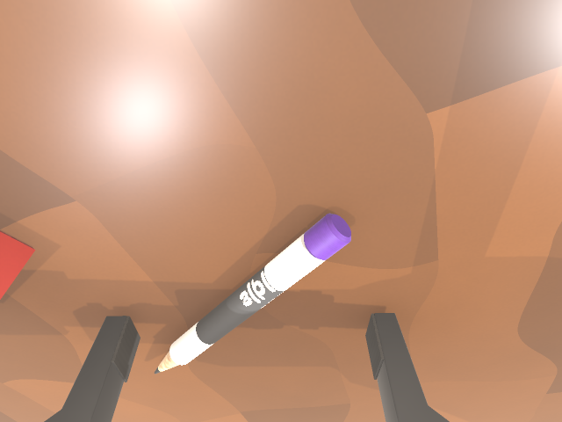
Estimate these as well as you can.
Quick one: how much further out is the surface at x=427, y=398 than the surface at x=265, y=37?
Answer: Around 9.7 cm.
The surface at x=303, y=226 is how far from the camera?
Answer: Around 9.5 cm.
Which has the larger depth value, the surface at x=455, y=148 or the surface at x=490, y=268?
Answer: The surface at x=490, y=268.
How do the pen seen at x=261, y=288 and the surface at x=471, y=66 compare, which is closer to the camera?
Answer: The surface at x=471, y=66.
